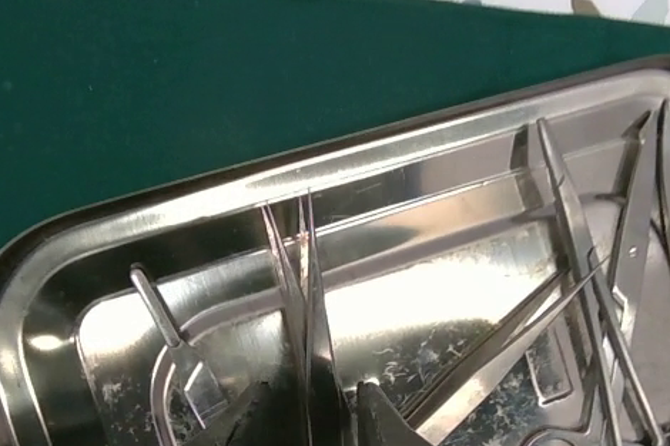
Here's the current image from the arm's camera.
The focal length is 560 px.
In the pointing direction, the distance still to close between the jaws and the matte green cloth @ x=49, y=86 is 65 millimeters.
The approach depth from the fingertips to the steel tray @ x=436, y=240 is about 46 millimeters.
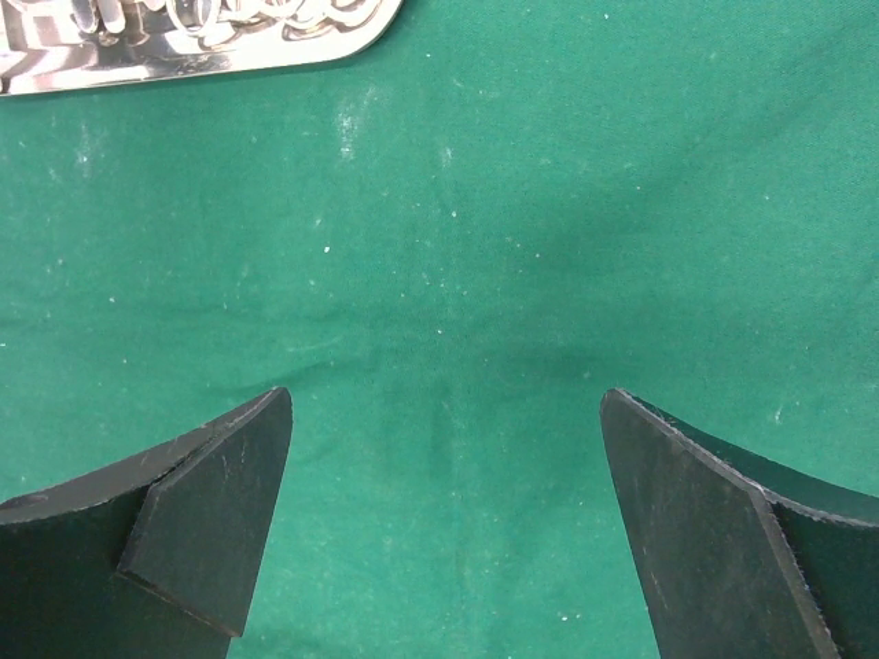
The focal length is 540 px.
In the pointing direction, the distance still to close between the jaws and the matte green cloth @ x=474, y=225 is 90 millimeters.
